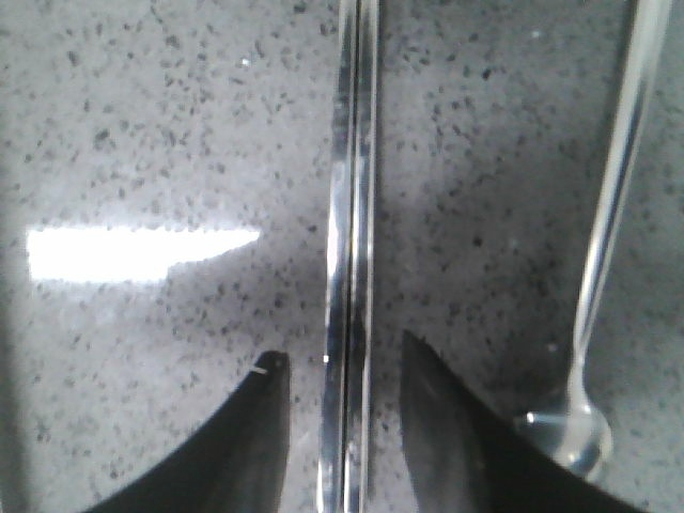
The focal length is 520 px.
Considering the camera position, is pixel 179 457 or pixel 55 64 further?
pixel 55 64

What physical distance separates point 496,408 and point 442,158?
70 millimetres

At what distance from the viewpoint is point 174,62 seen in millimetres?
129

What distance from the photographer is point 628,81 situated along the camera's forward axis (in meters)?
0.13

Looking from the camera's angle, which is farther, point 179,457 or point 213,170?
point 213,170

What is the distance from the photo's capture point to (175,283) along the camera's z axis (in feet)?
0.46

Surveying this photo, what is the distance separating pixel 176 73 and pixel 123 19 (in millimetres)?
17

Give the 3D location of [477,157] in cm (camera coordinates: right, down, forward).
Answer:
(3.5, -2.2, 13.3)

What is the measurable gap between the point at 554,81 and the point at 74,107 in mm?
118

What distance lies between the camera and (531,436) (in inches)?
5.75

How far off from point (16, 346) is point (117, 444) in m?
0.04

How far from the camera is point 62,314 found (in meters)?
0.14

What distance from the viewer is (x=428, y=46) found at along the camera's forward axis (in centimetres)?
12.8

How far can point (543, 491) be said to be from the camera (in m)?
0.06

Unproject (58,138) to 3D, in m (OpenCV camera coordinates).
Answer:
(-0.070, -0.026, 0.132)

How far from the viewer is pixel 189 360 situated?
0.473ft

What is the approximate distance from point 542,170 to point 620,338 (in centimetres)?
5.1

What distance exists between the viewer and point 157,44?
0.13 m

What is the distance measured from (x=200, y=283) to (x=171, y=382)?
0.03 metres

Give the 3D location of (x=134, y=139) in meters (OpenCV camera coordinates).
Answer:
(-0.051, -0.026, 0.132)
